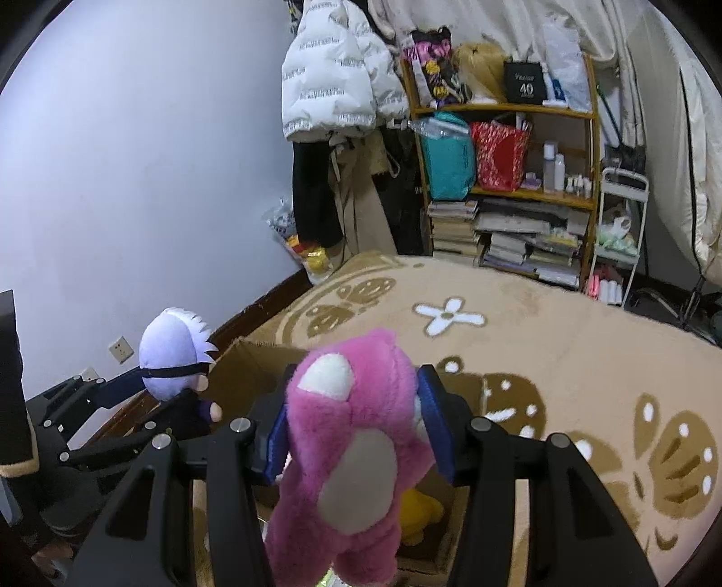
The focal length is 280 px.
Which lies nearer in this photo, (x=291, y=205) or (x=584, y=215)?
(x=584, y=215)

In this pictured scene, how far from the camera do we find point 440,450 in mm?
72

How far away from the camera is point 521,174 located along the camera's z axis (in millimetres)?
813

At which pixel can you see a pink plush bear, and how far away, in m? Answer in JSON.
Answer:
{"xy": [357, 434], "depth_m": 0.085}

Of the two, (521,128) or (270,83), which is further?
(270,83)

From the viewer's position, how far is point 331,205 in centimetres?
105.7

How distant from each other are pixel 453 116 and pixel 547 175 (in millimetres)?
407

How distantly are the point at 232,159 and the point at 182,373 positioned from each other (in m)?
1.101

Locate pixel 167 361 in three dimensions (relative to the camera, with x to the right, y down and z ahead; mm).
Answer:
(-124, 40, 145)

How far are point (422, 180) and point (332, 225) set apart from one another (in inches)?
15.87

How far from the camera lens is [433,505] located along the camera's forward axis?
0.568 ft

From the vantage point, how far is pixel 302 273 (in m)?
1.399

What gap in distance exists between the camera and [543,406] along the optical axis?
244 millimetres

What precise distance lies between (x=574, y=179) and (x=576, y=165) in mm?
131

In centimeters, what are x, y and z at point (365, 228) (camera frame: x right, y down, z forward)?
(2.3, -29.8, 113.4)

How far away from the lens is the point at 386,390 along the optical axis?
9.3 cm

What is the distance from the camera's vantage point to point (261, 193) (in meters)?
1.106

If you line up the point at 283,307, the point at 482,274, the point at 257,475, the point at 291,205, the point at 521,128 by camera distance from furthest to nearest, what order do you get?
the point at 283,307
the point at 291,205
the point at 521,128
the point at 482,274
the point at 257,475
